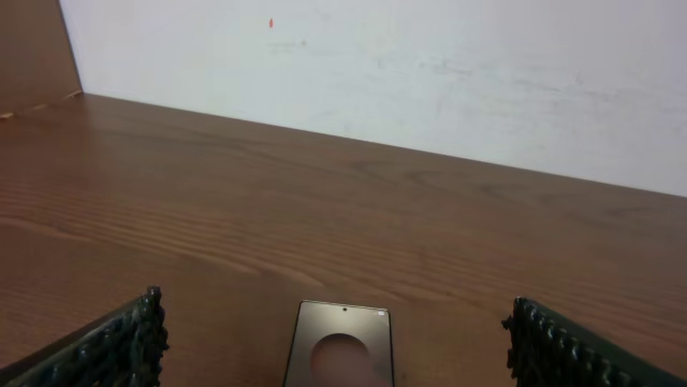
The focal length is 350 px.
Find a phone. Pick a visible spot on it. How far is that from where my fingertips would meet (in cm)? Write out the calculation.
Where the fingertips would meet: pixel (343, 317), depth: about 9.5 cm
Phone: pixel (341, 349), depth: about 26.3 cm
Ahead = object depth - fingertip depth = 26.3 - 9.5 = 16.8 cm
Right of the fingertips: about -0.3 cm
Down from the fingertips: about 8.4 cm
Straight-line distance = sqrt(ahead^2 + right^2 + down^2) = sqrt(16.8^2 + (-0.3)^2 + 8.4^2) = 18.8 cm
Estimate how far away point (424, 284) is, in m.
0.341
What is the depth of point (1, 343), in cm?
23.8
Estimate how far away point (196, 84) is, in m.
0.598
